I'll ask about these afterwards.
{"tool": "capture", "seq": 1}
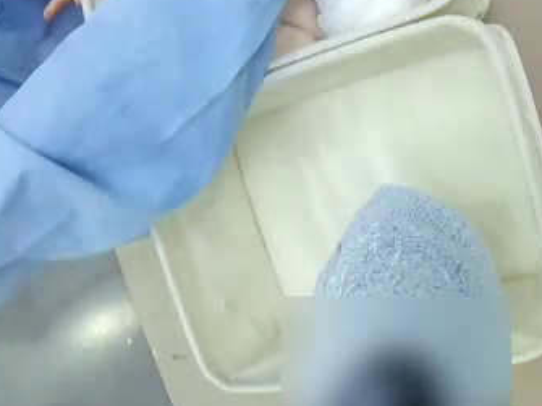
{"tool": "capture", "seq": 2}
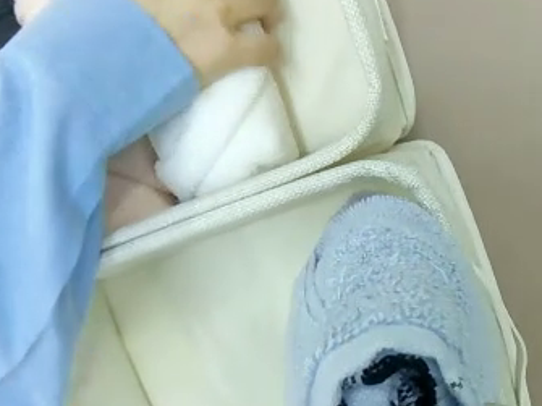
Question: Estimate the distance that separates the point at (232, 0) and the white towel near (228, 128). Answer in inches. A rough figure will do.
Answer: 3

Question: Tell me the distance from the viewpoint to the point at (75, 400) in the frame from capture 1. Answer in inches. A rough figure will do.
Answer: 89

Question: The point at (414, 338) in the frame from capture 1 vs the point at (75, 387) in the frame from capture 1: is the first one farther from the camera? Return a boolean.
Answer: false

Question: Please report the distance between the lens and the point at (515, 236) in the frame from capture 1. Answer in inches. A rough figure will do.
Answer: 18

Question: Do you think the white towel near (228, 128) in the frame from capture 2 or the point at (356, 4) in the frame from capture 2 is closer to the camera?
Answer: point at (356, 4) in the frame from capture 2

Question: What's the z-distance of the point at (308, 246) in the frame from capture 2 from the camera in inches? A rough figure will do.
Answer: 15

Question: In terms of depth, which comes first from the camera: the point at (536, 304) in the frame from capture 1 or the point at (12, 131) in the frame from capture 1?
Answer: point at (12, 131) in the frame from capture 1

